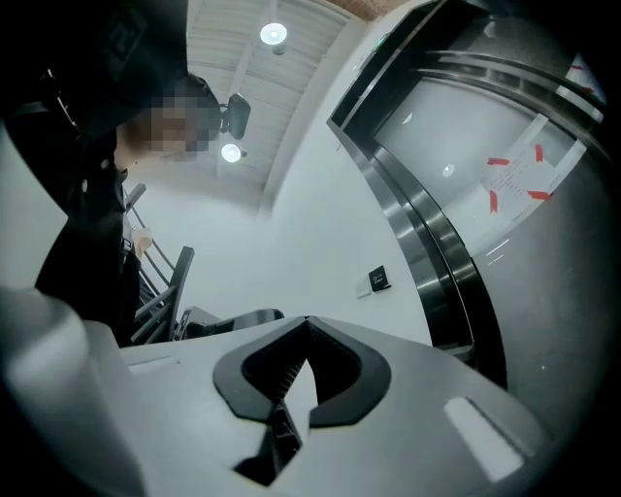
Determine whether point column 319, row 251 is located at a distance greater than 2.1m from the camera. Yes or no?
no
From the camera, how far is point column 204, row 168 (metres)? A rough figure will do.
4.2
If I'm looking through this camera, how far away is point column 318, row 206 (metres)? A rough figure will do.
1.3
distance camera point column 346, row 314
In metres, please. A rough figure will do.
0.7
If I'm looking through this camera, how far away is point column 250, row 168 (metres)? A rough figure will do.
4.7
Identify whichever of point column 200, row 174 and point column 187, row 287 lies farther from the camera.
point column 200, row 174
Q: distance between point column 250, row 168 and point column 346, row 314 (metres)? A rough figure will do.
5.6
